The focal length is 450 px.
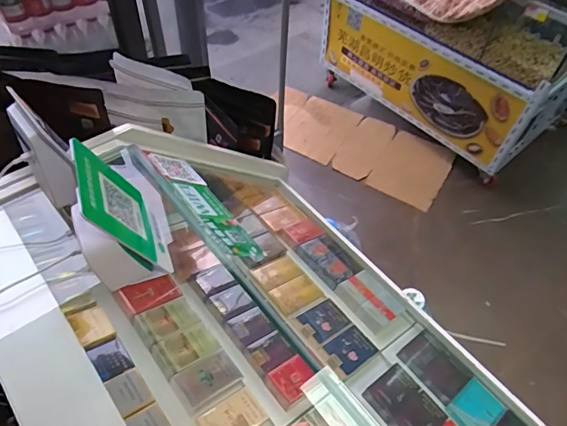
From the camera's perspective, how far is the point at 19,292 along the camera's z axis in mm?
516

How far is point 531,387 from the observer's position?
4.408 ft

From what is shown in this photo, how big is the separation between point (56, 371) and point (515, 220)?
5.293 feet

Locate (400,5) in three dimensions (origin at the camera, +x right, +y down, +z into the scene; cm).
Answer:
(39.2, -69.6, 149.9)

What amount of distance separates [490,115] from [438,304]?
2.206ft

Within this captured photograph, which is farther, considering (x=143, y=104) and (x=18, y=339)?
(x=143, y=104)

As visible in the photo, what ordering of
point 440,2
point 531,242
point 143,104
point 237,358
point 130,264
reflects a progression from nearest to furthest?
point 130,264
point 237,358
point 143,104
point 440,2
point 531,242

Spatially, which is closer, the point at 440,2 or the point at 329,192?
the point at 440,2

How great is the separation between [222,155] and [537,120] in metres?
1.39

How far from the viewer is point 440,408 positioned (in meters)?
0.70

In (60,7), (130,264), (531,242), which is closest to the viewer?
(130,264)

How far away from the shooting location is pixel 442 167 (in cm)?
177.9

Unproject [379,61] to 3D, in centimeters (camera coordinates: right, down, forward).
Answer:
(37.6, -59.4, 174.7)

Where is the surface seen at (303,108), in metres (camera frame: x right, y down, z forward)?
(0.086, -0.457, 1.945)

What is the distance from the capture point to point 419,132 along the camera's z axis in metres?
1.82

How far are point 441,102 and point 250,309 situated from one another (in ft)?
4.13

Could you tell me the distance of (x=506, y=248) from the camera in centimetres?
160.8

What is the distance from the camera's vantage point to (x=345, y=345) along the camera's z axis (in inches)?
29.44

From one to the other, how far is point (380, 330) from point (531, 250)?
3.509 ft

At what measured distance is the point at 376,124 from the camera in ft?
6.19

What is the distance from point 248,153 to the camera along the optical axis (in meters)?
0.95

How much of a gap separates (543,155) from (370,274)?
152.2 cm

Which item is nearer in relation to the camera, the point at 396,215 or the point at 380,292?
the point at 380,292
